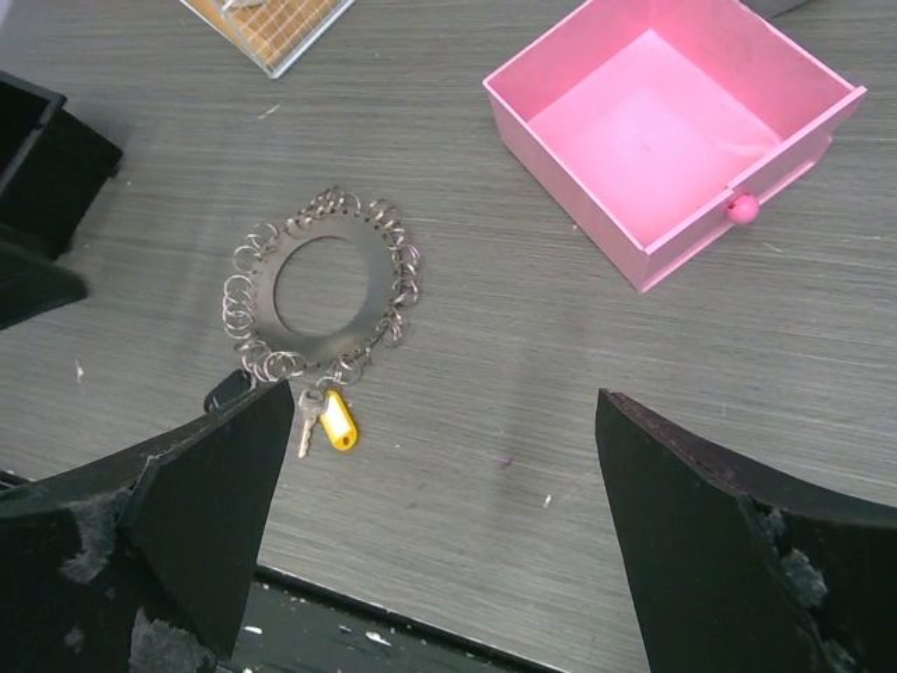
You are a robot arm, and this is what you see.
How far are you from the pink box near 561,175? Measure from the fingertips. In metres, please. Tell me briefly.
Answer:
0.247m in a straight line.
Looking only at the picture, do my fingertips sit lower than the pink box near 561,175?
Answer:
Yes.
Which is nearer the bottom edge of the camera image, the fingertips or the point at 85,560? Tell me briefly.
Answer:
The point at 85,560 is closer to the bottom edge than the fingertips.
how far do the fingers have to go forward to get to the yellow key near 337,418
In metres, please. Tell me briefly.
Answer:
Approx. 0.130m.
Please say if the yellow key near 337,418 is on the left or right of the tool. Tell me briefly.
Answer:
It's left for the yellow key near 337,418.
